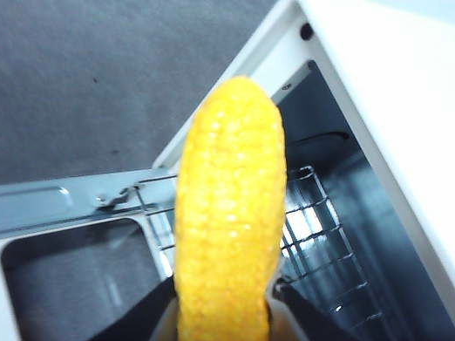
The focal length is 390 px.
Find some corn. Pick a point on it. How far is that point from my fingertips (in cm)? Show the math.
Where the fingertips would meet: at (224, 283), depth ≈ 13.4 cm
Corn: at (232, 173), depth ≈ 10.5 cm
Ahead = object depth − fingertip depth = 10.5 − 13.4 = -2.9 cm
Right of the fingertips ≈ 0.2 cm
Down from the fingertips ≈ -3.5 cm
Total distance = √(ahead² + right² + down²) = √((-2.9)² + 0.2² + (-3.5)²) = 4.5 cm
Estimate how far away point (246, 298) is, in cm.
10.6
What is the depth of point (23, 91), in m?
0.305
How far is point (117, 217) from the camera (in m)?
0.271
